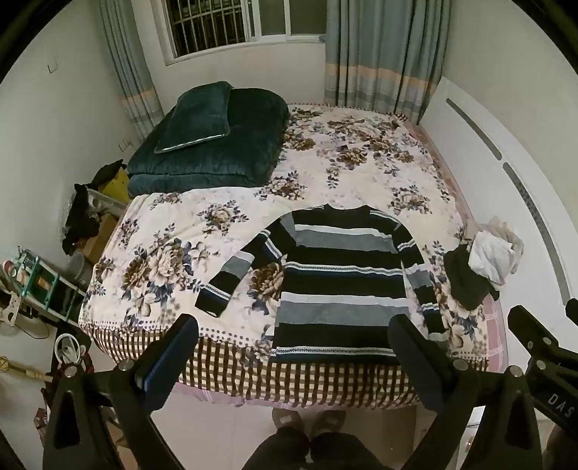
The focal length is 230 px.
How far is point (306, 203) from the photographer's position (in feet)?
3.065

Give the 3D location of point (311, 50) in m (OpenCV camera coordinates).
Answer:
(0.157, -1.359, 1.281)

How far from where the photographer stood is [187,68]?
1.403 m

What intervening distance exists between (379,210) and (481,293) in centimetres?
54.8

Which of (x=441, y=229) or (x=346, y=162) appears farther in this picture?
(x=346, y=162)

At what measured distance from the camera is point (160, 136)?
106.2 centimetres

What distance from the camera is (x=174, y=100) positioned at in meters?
1.639

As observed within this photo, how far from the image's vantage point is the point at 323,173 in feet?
3.387

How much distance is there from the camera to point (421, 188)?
0.955 meters

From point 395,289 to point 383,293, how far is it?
4.9cm

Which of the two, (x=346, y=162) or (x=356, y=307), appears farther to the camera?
(x=346, y=162)

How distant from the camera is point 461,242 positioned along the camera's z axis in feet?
2.496

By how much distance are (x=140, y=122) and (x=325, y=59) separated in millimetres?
1686

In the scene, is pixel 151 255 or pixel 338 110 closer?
pixel 151 255

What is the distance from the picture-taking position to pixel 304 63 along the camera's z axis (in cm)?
136.7

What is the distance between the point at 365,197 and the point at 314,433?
3.536 ft

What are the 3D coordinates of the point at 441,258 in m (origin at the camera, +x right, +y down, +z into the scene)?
(0.597, 0.085, 0.756)

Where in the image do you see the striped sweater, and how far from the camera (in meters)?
(339, 279), 0.727 meters

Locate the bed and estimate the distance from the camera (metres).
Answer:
[230, 373], 0.563 metres
